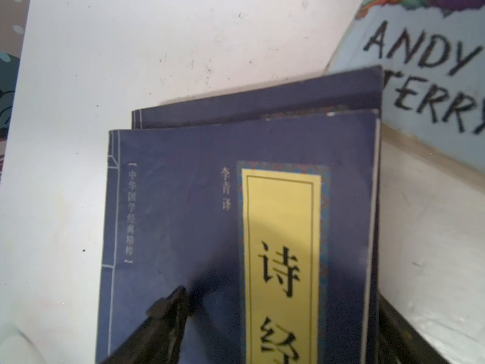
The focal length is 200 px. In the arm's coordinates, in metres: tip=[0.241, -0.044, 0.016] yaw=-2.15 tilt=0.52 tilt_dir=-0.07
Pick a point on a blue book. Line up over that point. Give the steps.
Blue book: at (169, 205)
Where the gripper would land: (270, 294)
Gap right in the picture ≈ -0.053 m
Gap up in the picture ≈ 0.038 m
Picture right, in the arm's axes = (cos(yaw), sin(yaw)) = (cos(-2.15), sin(-2.15)) = (-0.547, -0.837)
Picture up, in the arm's axes = (-sin(yaw), cos(yaw)) = (0.837, -0.547)
Move = gap right × picture right + gap up × picture up = -0.053 × (-0.547, -0.837) + 0.038 × (0.837, -0.547) = (0.061, 0.024) m
New position = tip + move = (0.241, -0.044) + (0.061, 0.024) = (0.302, -0.020) m
Distance to move = √(0.061² + 0.024²) = 0.066 m
Lined up already (within 0.02 m)? 0.066 ≥ 0.02, so no
